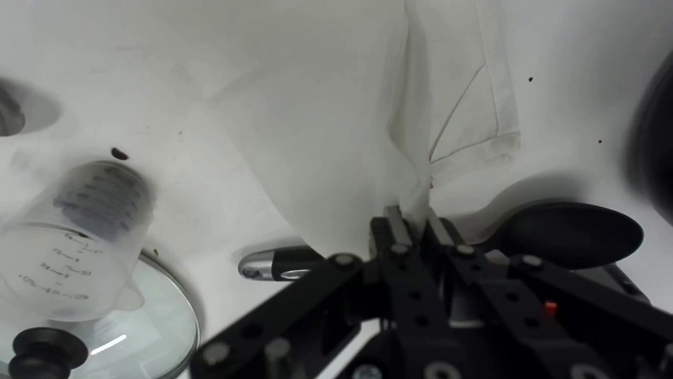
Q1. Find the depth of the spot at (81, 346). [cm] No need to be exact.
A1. 35

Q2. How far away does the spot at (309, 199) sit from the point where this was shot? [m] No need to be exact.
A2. 0.31

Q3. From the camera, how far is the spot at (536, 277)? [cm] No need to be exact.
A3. 12

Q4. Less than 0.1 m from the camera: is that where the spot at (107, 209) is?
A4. no

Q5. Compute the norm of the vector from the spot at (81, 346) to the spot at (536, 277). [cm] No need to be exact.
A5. 39

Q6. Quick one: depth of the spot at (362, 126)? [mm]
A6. 285

